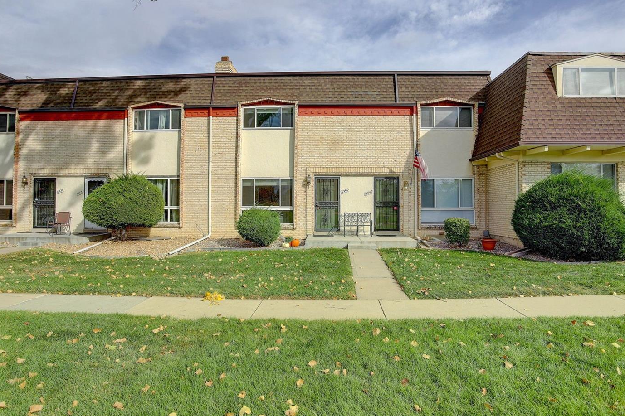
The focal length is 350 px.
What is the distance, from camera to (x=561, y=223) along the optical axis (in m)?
8.60

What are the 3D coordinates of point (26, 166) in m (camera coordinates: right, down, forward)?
(-12.07, -1.80, 15.14)

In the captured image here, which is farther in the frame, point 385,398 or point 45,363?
point 45,363

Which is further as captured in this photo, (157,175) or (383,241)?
(157,175)

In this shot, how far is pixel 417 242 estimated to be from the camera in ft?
41.0

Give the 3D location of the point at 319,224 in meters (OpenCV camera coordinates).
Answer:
(0.30, 0.62, 13.86)

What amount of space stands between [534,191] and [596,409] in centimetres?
790

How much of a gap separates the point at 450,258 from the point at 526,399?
21.5 feet

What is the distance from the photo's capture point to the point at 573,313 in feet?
16.6

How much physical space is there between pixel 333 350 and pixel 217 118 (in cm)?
1228

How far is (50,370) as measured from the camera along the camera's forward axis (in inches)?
148

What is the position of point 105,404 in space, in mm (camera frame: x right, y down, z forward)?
(-1797, 1707, 3156)

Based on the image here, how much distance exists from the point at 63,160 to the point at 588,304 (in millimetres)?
18003

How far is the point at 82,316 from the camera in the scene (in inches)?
212

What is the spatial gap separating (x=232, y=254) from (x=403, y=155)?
24.9 feet

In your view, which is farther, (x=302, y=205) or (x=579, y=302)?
(x=302, y=205)

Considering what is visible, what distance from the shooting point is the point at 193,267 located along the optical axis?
28.5ft

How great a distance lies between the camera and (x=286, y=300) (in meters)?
6.23

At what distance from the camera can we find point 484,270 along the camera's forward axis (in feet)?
25.8

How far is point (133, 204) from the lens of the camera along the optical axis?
1278 cm

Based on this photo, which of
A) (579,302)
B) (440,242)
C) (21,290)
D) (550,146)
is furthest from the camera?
(440,242)

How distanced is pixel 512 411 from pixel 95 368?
402cm

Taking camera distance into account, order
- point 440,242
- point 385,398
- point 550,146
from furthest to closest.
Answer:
point 440,242 → point 550,146 → point 385,398
